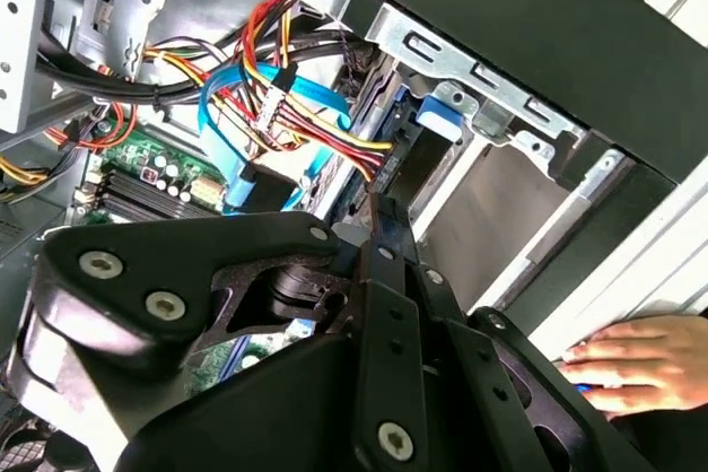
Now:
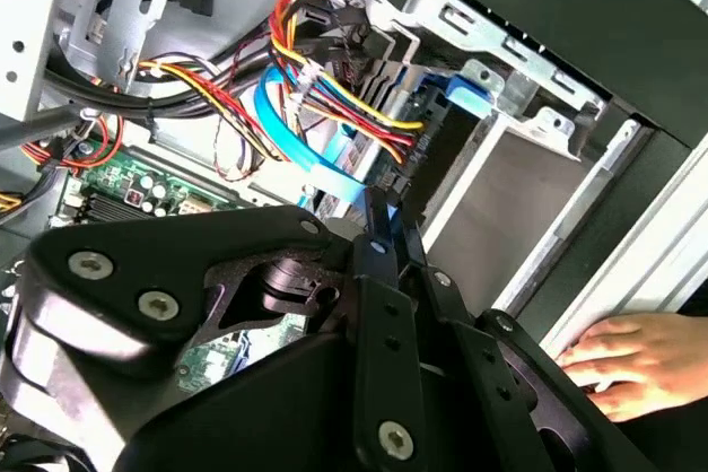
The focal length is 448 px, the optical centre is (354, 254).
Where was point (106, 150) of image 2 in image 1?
[123, 129]
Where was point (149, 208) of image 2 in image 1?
[163, 186]
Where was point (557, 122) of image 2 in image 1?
[535, 146]
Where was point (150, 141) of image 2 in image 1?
[164, 120]
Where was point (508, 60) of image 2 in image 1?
[477, 87]
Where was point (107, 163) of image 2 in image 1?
[125, 141]
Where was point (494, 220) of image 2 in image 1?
[491, 221]
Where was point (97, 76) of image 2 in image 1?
[106, 64]
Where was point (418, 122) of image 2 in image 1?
[387, 142]
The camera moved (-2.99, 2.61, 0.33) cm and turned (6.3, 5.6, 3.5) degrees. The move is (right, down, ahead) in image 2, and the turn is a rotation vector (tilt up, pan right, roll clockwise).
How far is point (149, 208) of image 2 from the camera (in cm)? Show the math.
In image 1: (163, 186)
Lens distortion: small
With the camera's turn undone = (163, 186) rotated by (-6.3, -5.6, -3.5) degrees = (108, 247)
Shift in x = 108 - 149 = -41 px
Pixels from centre = 108 - 354 = -246 px
Depth = (focal length * move right - pixels from centre * move ahead) / shift = (448 * (-2.99) - (-246) * 0.33) / (-41) = (-1339.52 - (-81.18)) / (-41) = -1258.34 / (-41) = 30.7 cm
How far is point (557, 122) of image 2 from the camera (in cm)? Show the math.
In image 1: (535, 146)
Lens distortion: small
With the camera's turn undone = (535, 146) rotated by (-6.3, -5.6, -3.5) degrees = (478, 191)
Shift in x = 478 - 557 = -79 px
Pixels from centre = 478 - 354 = 124 px
Depth = (focal length * move right - pixels from centre * move ahead) / shift = (448 * (-2.99) - 124 * 0.33) / (-79) = (-1339.52 - 40.92) / (-79) = -1380.44 / (-79) = 17.5 cm
